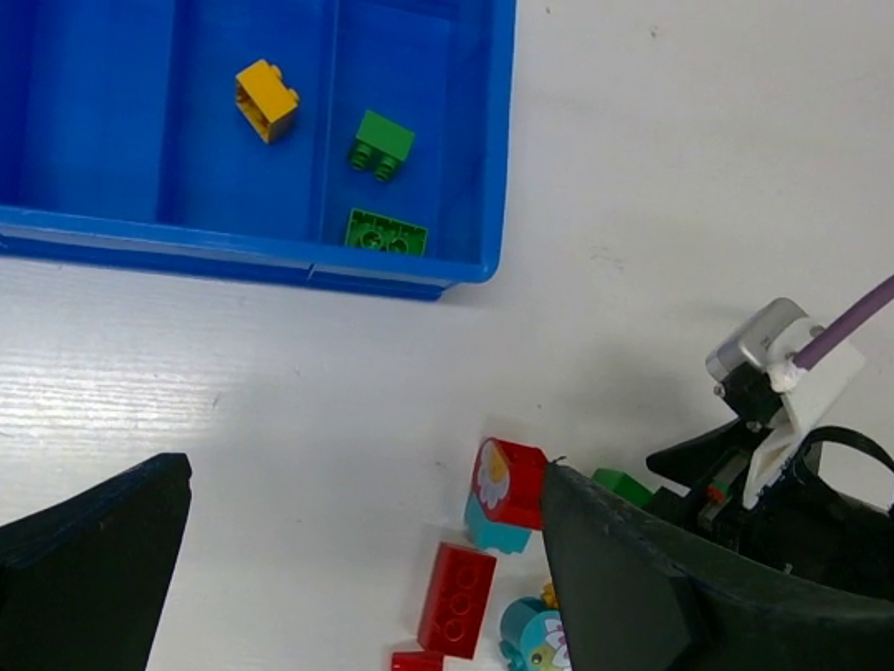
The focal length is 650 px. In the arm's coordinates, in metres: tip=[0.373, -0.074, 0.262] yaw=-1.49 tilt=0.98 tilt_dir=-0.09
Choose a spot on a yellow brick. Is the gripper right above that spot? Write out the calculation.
Yellow brick: pixel (266, 99)
Going straight down, the gripper lands at: (277, 458)
Gap right in the image: about -0.014 m
Gap up in the image: about 0.198 m
Image right, in the arm's axes = (cos(yaw), sin(yaw)) = (cos(-1.49), sin(-1.49)) = (0.081, -0.997)
Image up, in the arm's axes = (-sin(yaw), cos(yaw)) = (0.997, 0.081)
Move = gap right * image right + gap up * image up = -0.014 * (0.081, -0.997) + 0.198 * (0.997, 0.081) = (0.196, 0.030) m
Target = tip + move = (0.373, -0.074) + (0.196, 0.030) = (0.569, -0.044) m
Length of the move = sqrt(0.196^2 + 0.030^2) = 0.198 m
Lined up (within 0.02 m)? 0.198 >= 0.02, so no
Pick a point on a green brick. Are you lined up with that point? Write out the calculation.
Green brick: pixel (374, 232)
Going straight down, the gripper lands at: (277, 458)
Gap right in the image: about 0.050 m
Gap up in the image: about 0.131 m
Image right, in the arm's axes = (cos(yaw), sin(yaw)) = (cos(-1.49), sin(-1.49)) = (0.081, -0.997)
Image up, in the arm's axes = (-sin(yaw), cos(yaw)) = (0.997, 0.081)
Move = gap right * image right + gap up * image up = 0.050 * (0.081, -0.997) + 0.131 * (0.997, 0.081) = (0.135, -0.039) m
Target = tip + move = (0.373, -0.074) + (0.135, -0.039) = (0.508, -0.113) m
Length of the move = sqrt(0.135^2 + (-0.039)^2) = 0.141 m
Lined up (within 0.02 m)? 0.141 >= 0.02, so no
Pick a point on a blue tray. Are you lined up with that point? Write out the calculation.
Blue tray: pixel (73, 131)
Going straight down, the gripper lands at: (277, 458)
Gap right in the image: about -0.120 m
Gap up in the image: about 0.182 m
Image right, in the arm's axes = (cos(yaw), sin(yaw)) = (cos(-1.49), sin(-1.49)) = (0.081, -0.997)
Image up, in the arm's axes = (-sin(yaw), cos(yaw)) = (0.997, 0.081)
Move = gap right * image right + gap up * image up = -0.120 * (0.081, -0.997) + 0.182 * (0.997, 0.081) = (0.172, 0.134) m
Target = tip + move = (0.373, -0.074) + (0.172, 0.134) = (0.545, 0.060) m
Length of the move = sqrt(0.172^2 + 0.134^2) = 0.218 m
Lined up (within 0.02 m)? 0.218 >= 0.02, so no
